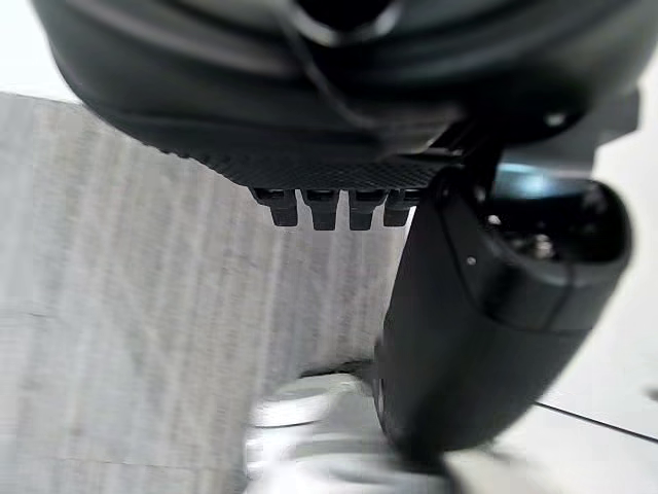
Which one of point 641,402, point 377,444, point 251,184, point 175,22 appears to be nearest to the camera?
point 175,22

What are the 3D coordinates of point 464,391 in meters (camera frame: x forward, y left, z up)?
(0.061, -0.024, -0.026)

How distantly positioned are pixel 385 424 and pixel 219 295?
57.1cm

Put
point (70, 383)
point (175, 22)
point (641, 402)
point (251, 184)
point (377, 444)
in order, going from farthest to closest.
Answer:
1. point (70, 383)
2. point (641, 402)
3. point (377, 444)
4. point (251, 184)
5. point (175, 22)

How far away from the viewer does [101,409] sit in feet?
1.760

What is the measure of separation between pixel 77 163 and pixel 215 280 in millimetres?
346

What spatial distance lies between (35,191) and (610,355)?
2.831ft

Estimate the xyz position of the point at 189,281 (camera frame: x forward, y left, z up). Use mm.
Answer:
(593, 297, -40)

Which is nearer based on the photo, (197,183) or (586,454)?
(586,454)

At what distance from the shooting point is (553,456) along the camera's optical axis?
24.0 centimetres

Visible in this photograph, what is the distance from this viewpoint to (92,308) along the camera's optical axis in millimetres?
557

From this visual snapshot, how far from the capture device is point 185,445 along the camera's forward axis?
551mm

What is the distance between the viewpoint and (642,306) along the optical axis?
0.651 ft

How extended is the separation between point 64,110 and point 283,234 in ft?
1.607

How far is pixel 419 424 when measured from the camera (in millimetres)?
73

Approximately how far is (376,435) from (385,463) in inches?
0.63

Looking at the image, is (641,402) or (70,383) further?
(70,383)

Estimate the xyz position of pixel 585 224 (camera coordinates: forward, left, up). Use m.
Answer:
(0.050, -0.039, 0.006)

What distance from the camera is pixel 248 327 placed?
1.962 ft

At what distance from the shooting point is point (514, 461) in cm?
9.8

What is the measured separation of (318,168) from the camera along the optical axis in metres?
0.069

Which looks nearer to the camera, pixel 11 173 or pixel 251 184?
pixel 251 184

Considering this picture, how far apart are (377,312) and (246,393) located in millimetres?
300
